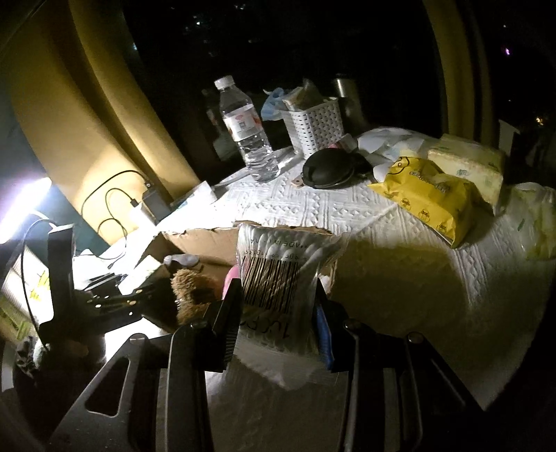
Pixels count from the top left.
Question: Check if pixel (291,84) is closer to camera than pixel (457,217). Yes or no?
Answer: No

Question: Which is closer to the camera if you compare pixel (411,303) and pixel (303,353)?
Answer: Pixel (303,353)

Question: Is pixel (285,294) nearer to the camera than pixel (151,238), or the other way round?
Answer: Pixel (285,294)

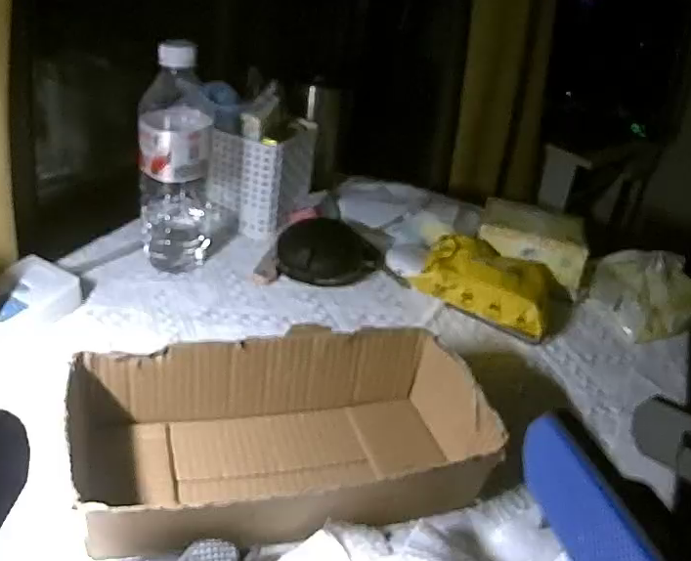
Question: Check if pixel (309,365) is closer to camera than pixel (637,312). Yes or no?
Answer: Yes

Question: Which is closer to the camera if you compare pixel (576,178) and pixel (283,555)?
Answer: Pixel (283,555)

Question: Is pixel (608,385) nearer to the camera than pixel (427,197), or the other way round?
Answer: Pixel (608,385)

